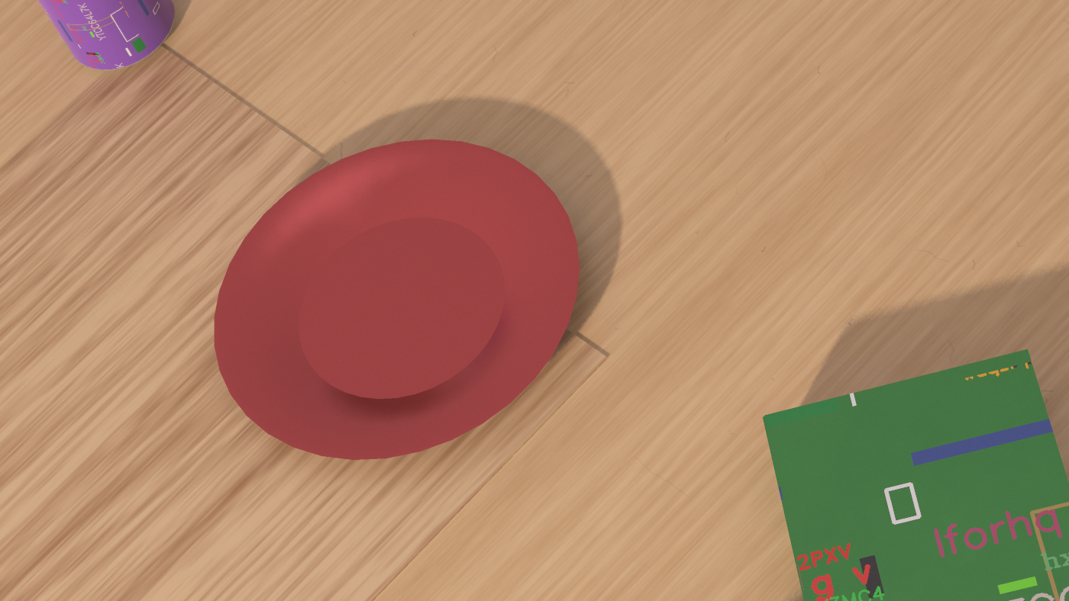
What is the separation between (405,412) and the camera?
123.1cm

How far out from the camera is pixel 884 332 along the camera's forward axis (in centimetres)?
120.0

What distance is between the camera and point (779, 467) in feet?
3.721

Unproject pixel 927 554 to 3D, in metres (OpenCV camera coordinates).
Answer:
(0.174, 0.112, 1.092)

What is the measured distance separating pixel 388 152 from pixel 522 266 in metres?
0.110

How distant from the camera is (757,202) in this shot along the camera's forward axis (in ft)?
4.139

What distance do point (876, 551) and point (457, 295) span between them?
28.1 centimetres

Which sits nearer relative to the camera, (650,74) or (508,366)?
(508,366)

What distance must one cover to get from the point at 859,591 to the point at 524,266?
27.1 centimetres

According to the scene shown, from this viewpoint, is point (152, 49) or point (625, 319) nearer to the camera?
point (625, 319)

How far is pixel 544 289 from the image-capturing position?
1248mm

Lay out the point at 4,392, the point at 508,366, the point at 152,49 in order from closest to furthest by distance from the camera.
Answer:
the point at 508,366 < the point at 4,392 < the point at 152,49

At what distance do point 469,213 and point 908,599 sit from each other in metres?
0.339

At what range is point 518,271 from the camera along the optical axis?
1264 mm

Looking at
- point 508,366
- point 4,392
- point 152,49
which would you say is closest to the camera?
point 508,366

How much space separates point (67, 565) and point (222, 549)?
3.27 inches

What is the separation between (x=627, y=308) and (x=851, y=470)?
0.565 feet

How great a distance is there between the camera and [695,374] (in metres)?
1.214

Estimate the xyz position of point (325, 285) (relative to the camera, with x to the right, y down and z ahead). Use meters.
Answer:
(-0.110, -0.008, 1.295)

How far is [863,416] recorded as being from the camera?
113.8 cm

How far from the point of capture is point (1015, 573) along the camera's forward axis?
3.530 ft

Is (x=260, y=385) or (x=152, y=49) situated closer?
(x=260, y=385)

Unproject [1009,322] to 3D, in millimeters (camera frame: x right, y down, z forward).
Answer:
(228, 10, 1186)
